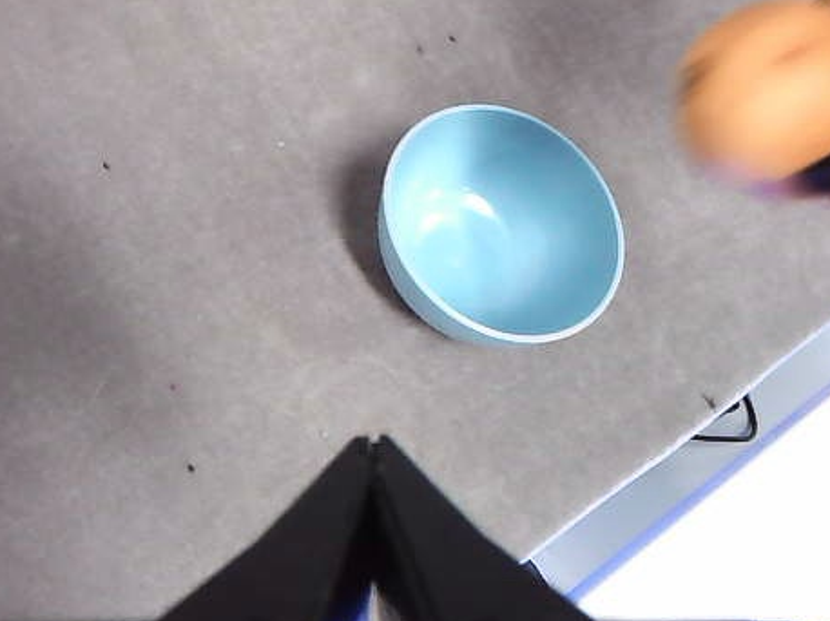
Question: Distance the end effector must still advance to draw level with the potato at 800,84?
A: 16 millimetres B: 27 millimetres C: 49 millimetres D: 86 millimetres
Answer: D

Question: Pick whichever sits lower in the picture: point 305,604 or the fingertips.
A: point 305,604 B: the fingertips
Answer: A

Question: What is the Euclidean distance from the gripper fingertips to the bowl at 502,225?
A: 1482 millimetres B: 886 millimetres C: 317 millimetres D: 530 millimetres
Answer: C

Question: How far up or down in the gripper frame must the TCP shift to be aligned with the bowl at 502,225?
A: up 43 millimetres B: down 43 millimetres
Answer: B

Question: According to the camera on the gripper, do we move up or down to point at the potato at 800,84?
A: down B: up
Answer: B

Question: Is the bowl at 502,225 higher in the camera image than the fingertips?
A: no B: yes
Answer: B

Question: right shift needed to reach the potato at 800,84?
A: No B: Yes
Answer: B

